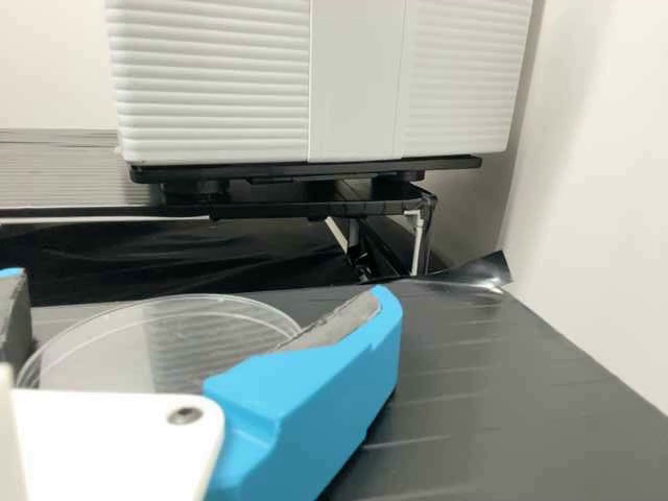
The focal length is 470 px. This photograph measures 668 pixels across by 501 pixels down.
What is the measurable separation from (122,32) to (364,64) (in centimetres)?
15.9

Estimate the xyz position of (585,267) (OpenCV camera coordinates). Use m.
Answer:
(0.196, 0.014, 0.369)

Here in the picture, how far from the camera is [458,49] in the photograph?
14.14 inches

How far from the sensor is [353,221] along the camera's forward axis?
723 mm

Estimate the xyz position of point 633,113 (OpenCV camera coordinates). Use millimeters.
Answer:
(200, -91, 316)

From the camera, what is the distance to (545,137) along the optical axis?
393mm

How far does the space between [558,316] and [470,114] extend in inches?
7.35

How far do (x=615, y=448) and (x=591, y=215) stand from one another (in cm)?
26.5

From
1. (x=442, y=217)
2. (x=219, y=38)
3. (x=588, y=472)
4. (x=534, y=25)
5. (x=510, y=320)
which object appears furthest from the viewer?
(x=442, y=217)

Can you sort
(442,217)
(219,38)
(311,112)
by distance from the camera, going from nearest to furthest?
1. (219,38)
2. (311,112)
3. (442,217)

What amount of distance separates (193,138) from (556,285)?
31.4 cm

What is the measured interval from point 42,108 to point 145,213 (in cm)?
82.4

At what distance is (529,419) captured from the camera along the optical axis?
14.5cm

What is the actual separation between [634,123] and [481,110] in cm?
11.3

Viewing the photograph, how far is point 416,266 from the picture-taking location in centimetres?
44.2

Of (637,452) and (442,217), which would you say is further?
(442,217)

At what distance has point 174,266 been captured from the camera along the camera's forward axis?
70.9cm

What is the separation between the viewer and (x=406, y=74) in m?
0.352

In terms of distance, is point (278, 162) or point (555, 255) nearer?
point (278, 162)

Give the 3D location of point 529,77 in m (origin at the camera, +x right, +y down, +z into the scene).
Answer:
(0.166, -0.146, 0.401)

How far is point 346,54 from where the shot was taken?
1.084 ft

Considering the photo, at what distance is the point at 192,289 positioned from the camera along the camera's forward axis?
623 millimetres

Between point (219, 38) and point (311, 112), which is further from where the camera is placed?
point (311, 112)
